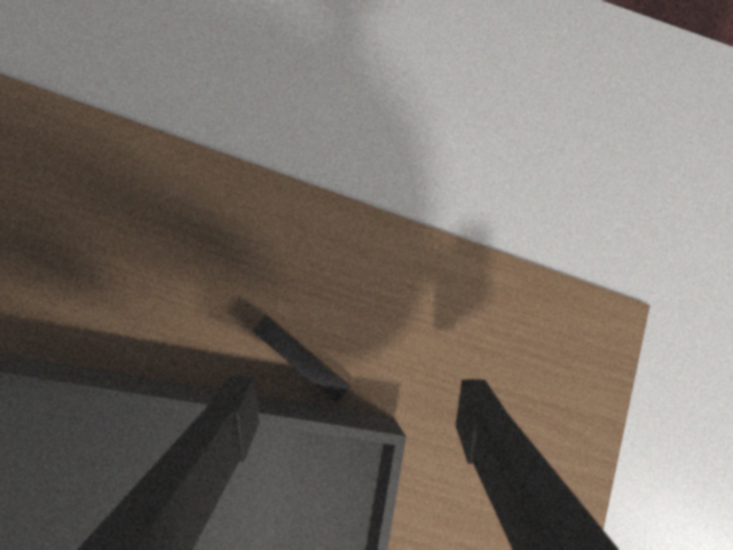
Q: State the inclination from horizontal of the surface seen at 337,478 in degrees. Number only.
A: 0
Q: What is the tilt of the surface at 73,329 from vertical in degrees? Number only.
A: 90
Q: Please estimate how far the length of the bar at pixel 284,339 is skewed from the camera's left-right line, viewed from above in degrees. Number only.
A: 40
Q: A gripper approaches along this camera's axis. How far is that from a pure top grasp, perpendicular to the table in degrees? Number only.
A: 9
